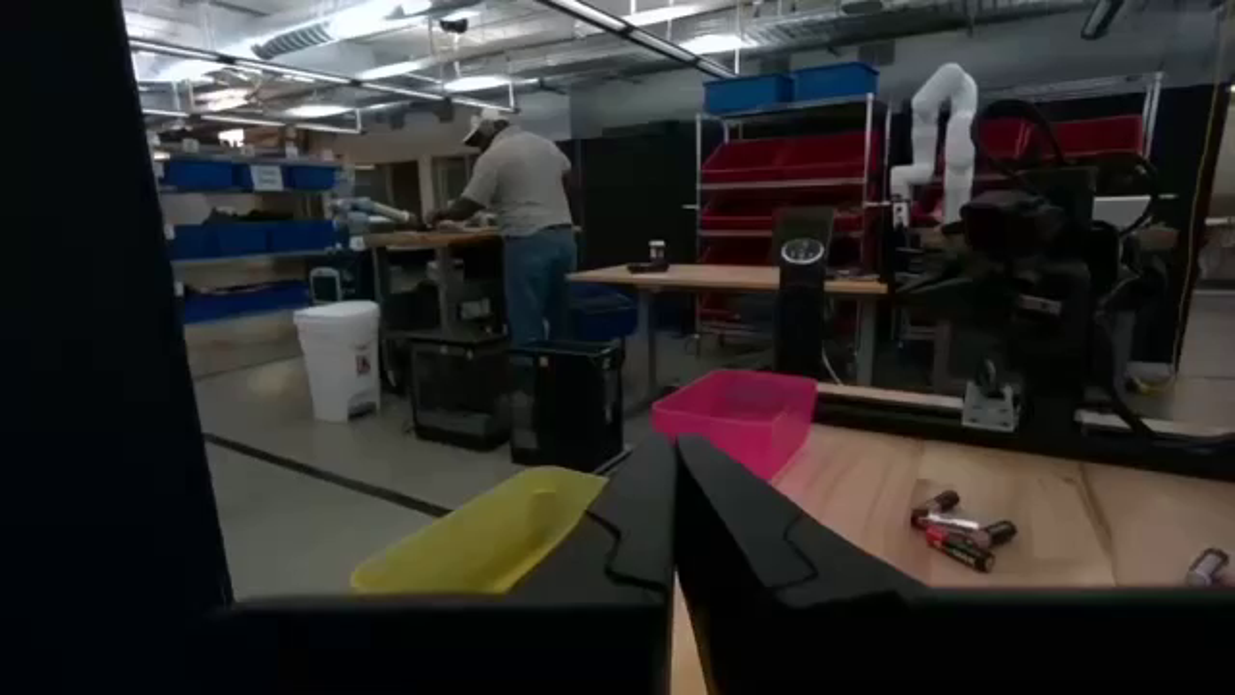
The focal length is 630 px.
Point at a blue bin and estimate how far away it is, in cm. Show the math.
Position in the image: (838, 80)
Opposite edges: (794, 86), (876, 75)
Span in pixels = √((876 − 794)² + (86 − 75)²) = 83 px
True span ≈ 46.4 cm
Depth = focal length × true span / span in pixels = 630 × 46.4 / 83 = 352.2 cm
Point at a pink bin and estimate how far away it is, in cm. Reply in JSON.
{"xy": [761, 425], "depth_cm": 57.4}
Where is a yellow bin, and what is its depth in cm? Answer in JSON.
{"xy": [477, 549], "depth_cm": 42.6}
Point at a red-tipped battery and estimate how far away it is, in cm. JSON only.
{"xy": [946, 539], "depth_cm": 47.5}
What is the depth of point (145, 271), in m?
1.122
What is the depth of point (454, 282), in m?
3.675
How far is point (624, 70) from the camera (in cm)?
519.8
